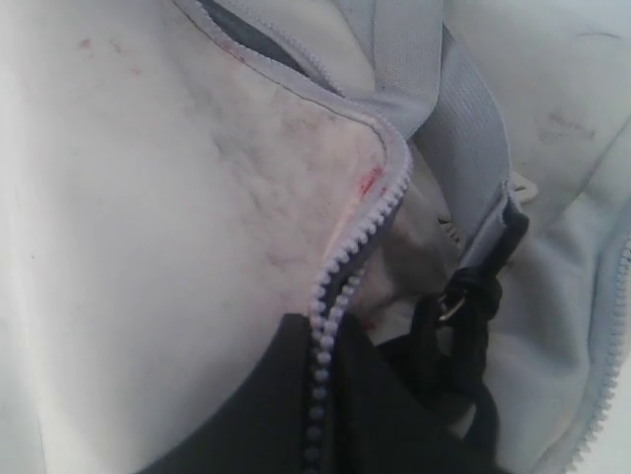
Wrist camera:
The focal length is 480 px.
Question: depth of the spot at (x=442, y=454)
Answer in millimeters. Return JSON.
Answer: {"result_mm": 65}

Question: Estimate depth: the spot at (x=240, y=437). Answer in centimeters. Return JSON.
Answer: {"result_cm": 6.7}

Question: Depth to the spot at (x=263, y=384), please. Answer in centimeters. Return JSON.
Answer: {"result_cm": 8.3}

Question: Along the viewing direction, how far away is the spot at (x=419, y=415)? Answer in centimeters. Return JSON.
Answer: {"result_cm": 7.5}

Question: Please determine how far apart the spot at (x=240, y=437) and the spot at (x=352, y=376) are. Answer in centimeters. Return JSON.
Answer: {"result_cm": 2.5}

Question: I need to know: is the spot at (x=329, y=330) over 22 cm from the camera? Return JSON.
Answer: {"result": false}

